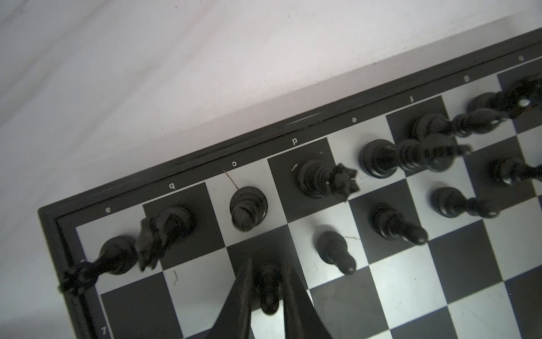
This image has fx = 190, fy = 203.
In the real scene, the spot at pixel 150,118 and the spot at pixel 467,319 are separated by 21.9 cm, point to point.
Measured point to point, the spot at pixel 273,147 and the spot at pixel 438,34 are 14.0 cm apart.
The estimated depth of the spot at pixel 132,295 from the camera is 10.2 cm.
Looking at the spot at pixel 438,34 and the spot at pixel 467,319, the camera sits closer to the spot at pixel 467,319.
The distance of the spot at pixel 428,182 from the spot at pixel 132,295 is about 17.3 cm.
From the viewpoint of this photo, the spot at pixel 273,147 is 10.6 cm away.
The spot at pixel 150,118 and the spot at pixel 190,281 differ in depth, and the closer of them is the spot at pixel 190,281.
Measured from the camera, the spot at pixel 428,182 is 10.8 cm away.
